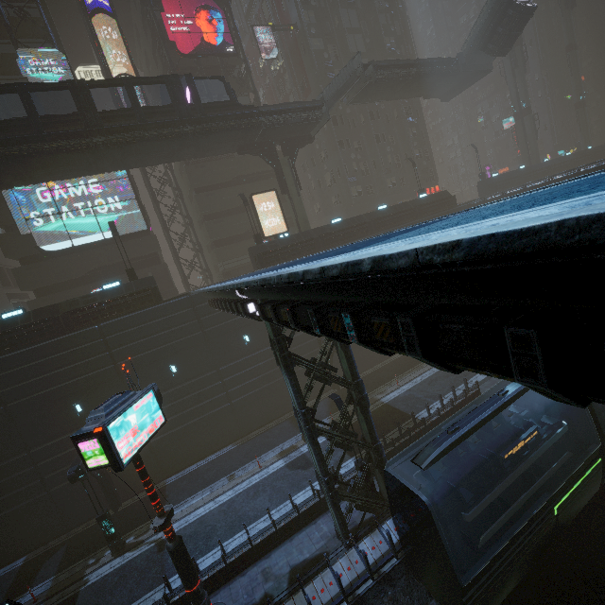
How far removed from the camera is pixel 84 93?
19.8 meters

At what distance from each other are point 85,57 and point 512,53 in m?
58.6

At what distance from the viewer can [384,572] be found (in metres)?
11.5

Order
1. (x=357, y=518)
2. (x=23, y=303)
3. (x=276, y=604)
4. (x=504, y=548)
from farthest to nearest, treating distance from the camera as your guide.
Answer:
1. (x=23, y=303)
2. (x=357, y=518)
3. (x=276, y=604)
4. (x=504, y=548)

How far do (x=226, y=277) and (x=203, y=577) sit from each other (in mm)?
25635

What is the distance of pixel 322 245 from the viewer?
88.4 feet

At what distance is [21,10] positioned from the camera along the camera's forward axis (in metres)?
25.2

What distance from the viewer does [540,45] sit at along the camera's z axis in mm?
54375

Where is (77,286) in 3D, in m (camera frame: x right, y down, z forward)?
(-21.73, -1.51, 29.28)

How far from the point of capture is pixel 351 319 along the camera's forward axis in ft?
15.9

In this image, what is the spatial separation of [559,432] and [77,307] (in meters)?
26.0

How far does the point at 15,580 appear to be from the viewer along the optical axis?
55.2 feet

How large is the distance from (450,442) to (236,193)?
104 feet

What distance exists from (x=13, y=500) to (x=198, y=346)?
13.6 meters

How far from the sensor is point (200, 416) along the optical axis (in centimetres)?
2264

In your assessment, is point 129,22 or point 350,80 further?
point 129,22

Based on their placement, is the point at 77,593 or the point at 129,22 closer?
the point at 77,593

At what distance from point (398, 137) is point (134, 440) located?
47.7 meters

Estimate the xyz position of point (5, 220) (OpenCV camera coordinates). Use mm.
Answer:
(-25599, -7041, 26047)

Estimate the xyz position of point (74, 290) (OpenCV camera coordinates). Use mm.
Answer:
(-21167, -1096, 28047)

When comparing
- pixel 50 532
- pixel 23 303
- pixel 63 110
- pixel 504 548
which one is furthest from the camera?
pixel 23 303

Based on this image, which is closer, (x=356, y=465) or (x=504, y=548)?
(x=504, y=548)

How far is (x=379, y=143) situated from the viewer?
40.9 m
